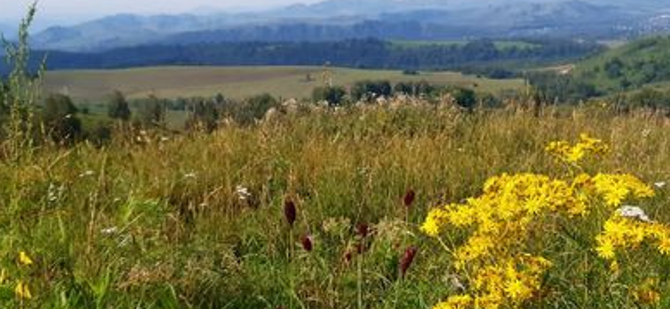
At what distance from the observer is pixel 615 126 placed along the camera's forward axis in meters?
9.70

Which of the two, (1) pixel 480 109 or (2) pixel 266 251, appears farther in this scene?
(1) pixel 480 109

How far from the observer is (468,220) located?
3.09 meters

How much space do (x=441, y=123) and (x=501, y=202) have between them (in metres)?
6.68

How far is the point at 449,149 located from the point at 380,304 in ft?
13.2

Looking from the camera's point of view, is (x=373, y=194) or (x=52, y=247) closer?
(x=52, y=247)

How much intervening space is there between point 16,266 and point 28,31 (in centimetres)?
124

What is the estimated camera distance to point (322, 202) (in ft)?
20.4

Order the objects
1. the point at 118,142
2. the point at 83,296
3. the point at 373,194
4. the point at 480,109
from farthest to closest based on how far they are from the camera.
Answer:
the point at 480,109 → the point at 118,142 → the point at 373,194 → the point at 83,296

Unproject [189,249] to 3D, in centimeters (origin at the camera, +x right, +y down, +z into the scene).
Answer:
(-93, 61, 486)

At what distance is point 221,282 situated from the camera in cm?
424

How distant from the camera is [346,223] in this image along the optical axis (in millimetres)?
5139

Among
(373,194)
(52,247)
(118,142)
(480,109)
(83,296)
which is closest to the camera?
(83,296)

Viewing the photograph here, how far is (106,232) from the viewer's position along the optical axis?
15.2 ft

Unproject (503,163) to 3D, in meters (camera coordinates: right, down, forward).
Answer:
(1.73, 0.09, 7.50)

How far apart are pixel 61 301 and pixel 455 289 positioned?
195cm

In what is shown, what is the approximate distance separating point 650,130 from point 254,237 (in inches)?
237

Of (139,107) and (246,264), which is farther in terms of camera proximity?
(139,107)

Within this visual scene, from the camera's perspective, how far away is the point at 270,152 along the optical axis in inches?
304

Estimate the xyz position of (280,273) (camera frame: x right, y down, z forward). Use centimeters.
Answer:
(-33, 72, 453)

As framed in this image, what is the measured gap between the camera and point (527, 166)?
24.2 ft

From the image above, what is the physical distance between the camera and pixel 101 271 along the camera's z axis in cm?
399

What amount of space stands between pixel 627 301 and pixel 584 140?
4.14 feet
